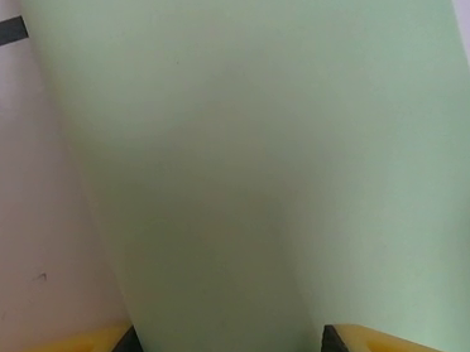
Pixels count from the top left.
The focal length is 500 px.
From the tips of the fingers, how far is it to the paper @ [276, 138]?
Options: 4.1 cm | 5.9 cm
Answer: 4.1 cm
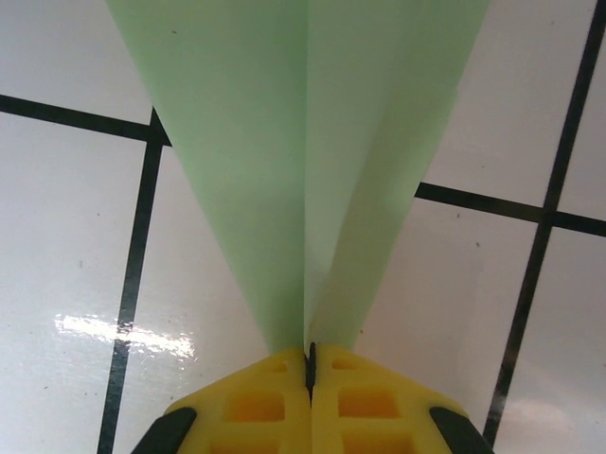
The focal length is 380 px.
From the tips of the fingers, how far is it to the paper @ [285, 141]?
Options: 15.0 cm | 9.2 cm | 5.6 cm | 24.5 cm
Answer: 5.6 cm
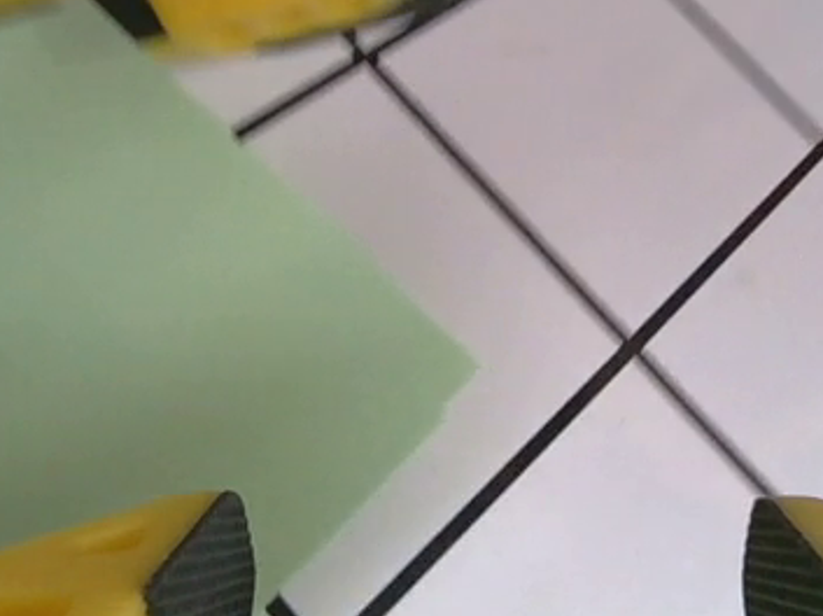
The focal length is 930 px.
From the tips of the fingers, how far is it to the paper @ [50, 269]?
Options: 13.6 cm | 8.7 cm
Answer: 13.6 cm
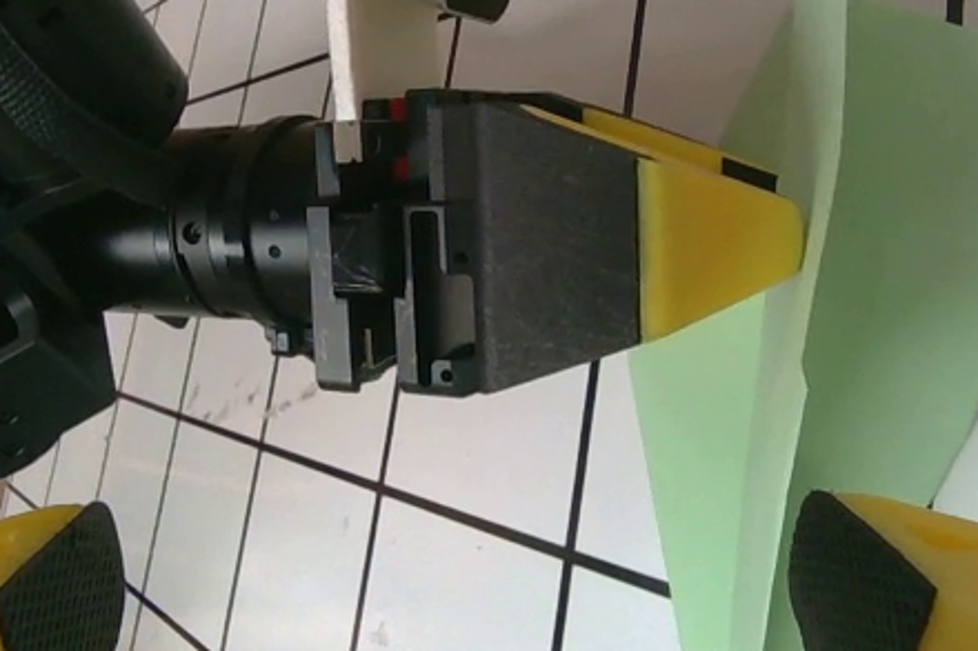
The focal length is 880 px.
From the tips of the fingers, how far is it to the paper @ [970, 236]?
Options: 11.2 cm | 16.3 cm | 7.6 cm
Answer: 16.3 cm
